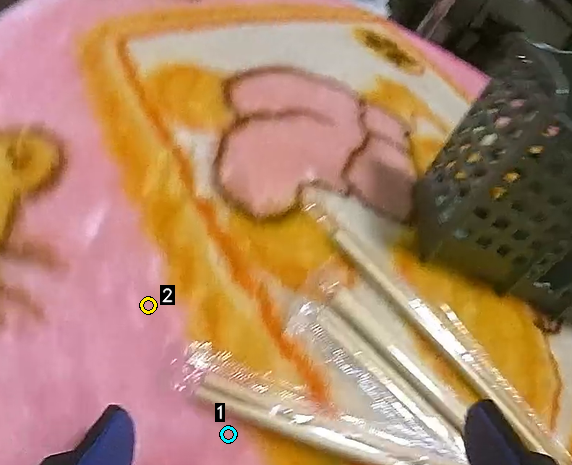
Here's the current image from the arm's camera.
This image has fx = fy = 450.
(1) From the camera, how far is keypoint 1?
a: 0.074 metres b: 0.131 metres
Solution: b: 0.131 metres
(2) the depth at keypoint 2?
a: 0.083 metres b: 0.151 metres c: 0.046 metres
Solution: b: 0.151 metres
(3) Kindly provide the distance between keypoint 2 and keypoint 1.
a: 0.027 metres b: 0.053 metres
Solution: b: 0.053 metres
